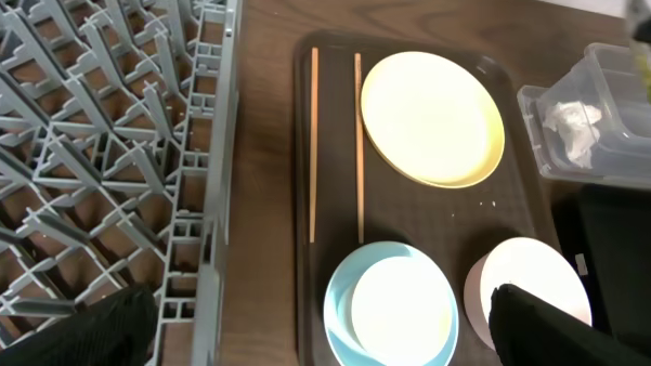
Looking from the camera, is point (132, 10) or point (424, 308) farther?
point (132, 10)

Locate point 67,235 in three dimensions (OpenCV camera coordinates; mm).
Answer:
(-189, 39, 253)

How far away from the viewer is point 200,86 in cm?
38.0

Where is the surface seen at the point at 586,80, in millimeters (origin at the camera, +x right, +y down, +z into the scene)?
(301, -118, 405)

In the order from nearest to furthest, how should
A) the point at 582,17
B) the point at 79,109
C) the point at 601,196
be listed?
the point at 79,109 < the point at 601,196 < the point at 582,17

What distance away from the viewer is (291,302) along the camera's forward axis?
0.324m

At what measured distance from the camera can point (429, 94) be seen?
44.7 centimetres

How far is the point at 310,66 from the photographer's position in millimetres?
421

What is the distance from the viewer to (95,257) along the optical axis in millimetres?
285

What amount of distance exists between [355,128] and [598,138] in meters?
0.272

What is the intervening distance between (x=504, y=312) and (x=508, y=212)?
36.5 cm

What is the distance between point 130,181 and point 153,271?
0.282 ft

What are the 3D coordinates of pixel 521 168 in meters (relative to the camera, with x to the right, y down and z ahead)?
(0.244, -0.018, 0.440)

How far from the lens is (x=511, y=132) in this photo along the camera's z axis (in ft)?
1.500

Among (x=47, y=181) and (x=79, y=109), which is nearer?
(x=47, y=181)

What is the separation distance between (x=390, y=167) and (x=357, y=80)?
118mm

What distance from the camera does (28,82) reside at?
1.074 feet

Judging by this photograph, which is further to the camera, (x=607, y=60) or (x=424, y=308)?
(x=607, y=60)

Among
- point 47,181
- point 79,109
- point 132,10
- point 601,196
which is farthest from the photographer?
point 601,196

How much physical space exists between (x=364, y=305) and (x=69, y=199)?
265 mm

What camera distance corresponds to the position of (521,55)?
528 millimetres

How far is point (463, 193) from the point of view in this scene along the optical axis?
0.407 m

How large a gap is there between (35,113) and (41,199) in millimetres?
76
